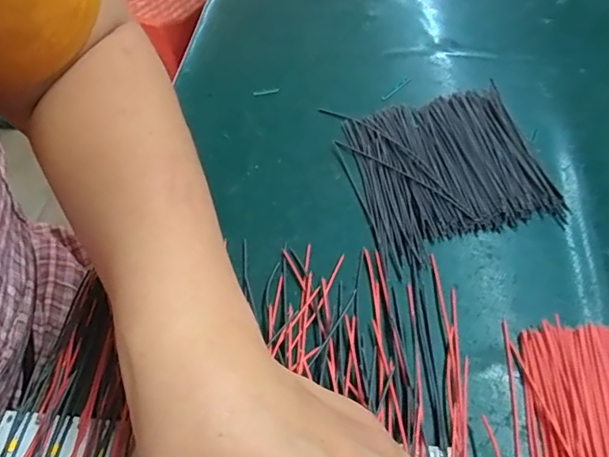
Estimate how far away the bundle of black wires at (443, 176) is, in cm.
34.9
